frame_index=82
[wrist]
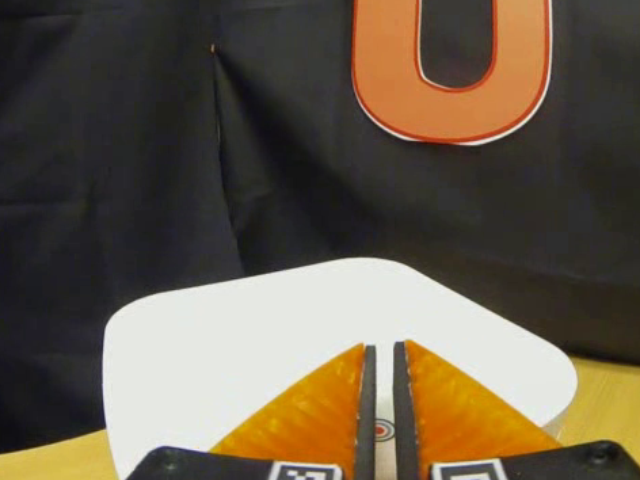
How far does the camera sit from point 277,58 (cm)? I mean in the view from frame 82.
60.6 centimeters
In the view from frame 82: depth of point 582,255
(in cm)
41.8 centimeters
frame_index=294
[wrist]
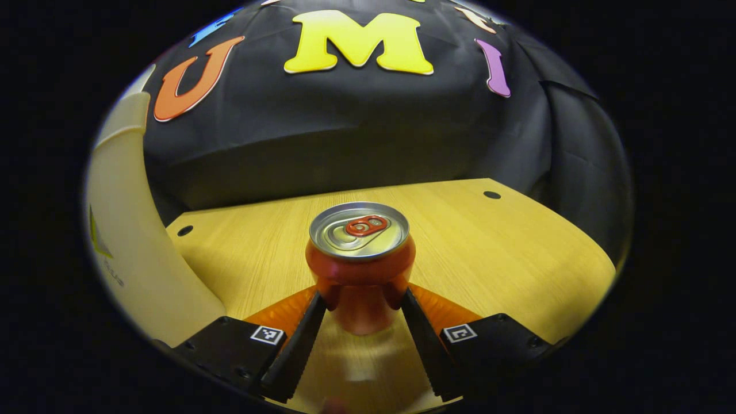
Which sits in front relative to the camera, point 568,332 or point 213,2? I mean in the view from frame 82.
point 568,332
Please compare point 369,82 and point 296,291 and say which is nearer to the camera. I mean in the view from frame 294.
point 296,291
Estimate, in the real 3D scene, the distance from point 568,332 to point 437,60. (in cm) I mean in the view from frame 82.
43.1 centimeters
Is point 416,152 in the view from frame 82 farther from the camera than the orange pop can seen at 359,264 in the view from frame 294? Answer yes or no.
yes
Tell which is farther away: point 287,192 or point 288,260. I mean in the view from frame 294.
point 287,192
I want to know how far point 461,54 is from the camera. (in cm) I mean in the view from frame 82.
43.5 centimeters
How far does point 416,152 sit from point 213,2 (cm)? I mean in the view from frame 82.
49.0 centimeters
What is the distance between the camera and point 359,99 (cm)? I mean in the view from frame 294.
32.5 centimeters
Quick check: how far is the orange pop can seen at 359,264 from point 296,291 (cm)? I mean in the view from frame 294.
15.6 centimeters
